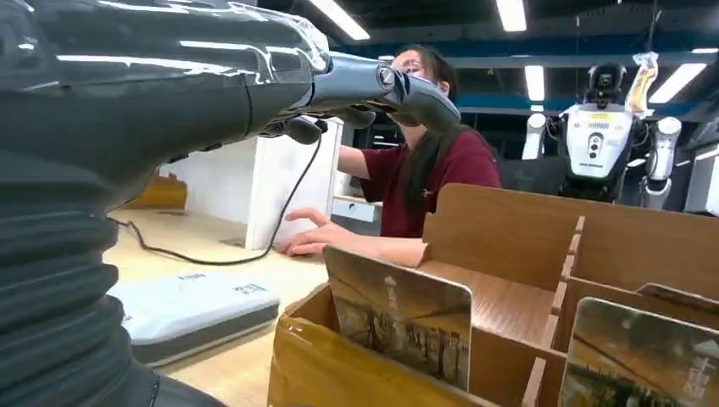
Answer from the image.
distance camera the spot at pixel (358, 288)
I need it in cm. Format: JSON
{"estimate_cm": 13.4}

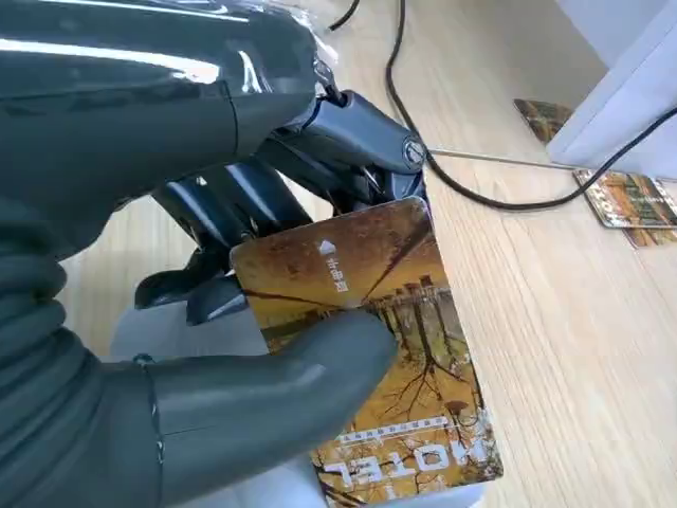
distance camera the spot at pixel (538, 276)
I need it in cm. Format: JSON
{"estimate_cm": 25.7}

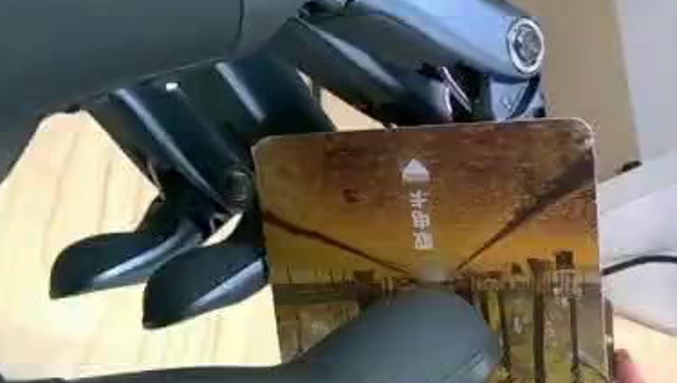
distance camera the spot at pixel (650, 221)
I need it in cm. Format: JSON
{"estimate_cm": 36.8}

